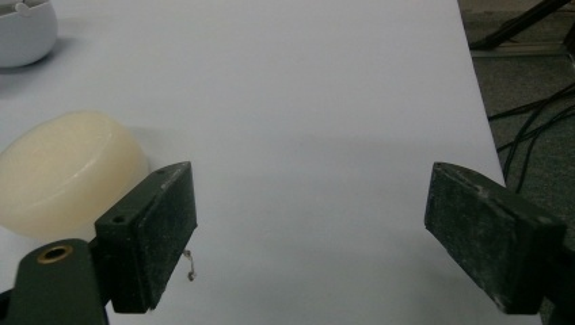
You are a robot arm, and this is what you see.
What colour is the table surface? The table surface is white.
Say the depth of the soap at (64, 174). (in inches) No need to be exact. 5 inches.
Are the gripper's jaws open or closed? The gripper's jaws are open.
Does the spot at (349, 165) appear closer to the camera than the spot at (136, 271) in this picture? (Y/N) N.
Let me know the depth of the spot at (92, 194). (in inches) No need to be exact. 5 inches.
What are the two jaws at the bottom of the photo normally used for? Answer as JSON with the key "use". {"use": "gripping and holding objects"}
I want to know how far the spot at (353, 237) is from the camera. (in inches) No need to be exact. 5 inches.
